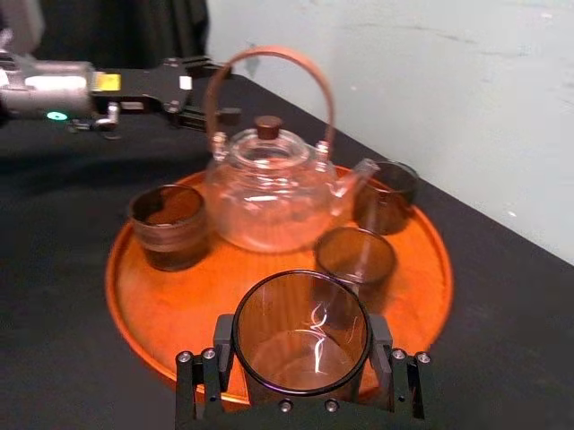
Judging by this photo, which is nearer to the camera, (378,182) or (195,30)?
(378,182)

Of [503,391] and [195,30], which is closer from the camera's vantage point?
[503,391]

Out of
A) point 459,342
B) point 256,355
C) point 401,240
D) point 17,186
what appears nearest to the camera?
point 256,355

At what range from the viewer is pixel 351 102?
0.596 meters

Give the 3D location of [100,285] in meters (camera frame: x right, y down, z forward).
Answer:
(-0.179, 0.062, 0.334)

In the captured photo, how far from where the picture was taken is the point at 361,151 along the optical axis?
22.44 inches

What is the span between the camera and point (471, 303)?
32.3 centimetres

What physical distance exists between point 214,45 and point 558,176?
35.95 inches

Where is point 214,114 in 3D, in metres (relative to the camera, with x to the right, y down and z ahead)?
(-0.073, -0.104, 0.344)

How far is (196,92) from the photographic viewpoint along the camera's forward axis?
775 millimetres

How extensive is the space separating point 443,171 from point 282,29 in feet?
1.439

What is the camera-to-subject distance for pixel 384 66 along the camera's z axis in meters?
0.512

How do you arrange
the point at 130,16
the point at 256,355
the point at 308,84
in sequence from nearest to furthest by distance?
1. the point at 256,355
2. the point at 308,84
3. the point at 130,16

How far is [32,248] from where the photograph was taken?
0.372m

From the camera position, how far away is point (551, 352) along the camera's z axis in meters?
0.284

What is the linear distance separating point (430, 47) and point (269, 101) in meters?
0.377

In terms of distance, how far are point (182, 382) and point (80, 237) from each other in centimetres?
31.1

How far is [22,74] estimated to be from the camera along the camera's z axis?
0.330 m

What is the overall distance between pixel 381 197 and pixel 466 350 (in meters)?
0.162

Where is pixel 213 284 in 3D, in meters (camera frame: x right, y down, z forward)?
(-0.071, 0.060, 0.331)

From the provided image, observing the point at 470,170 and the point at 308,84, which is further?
the point at 308,84

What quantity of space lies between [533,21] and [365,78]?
0.794ft

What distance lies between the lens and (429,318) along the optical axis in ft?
0.989
